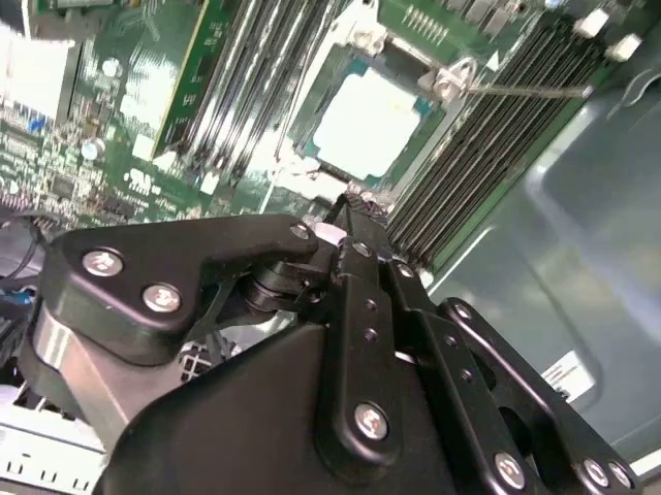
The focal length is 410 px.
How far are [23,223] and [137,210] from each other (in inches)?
2.79

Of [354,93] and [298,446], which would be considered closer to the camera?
[298,446]

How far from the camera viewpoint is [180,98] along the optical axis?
0.176m

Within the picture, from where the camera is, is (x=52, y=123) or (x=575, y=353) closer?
(x=575, y=353)

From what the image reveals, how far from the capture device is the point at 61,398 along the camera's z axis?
0.075 meters

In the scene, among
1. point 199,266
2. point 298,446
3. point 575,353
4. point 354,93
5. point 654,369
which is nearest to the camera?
point 298,446

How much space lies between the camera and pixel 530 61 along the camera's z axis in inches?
7.58

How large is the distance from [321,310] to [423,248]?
163 mm

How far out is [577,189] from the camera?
0.192 m

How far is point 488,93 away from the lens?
20.2 centimetres

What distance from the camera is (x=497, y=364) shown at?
10.4cm

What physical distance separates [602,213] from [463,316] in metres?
0.103

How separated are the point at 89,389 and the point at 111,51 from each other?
0.599 ft

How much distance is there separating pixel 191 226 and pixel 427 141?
0.156 m

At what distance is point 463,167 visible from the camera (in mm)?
221

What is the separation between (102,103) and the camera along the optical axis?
0.672 ft

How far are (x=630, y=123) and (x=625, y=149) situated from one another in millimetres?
14

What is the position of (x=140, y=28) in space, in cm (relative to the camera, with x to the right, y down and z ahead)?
(-8.6, -10.0, 18.6)

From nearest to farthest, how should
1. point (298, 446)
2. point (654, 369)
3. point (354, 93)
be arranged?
point (298, 446)
point (654, 369)
point (354, 93)

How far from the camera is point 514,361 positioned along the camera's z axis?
106 millimetres

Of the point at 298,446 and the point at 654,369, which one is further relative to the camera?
the point at 654,369

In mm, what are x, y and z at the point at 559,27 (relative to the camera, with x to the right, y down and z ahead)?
(102, -96, 178)

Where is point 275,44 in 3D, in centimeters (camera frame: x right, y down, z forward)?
(-2.5, -9.3, 18.8)
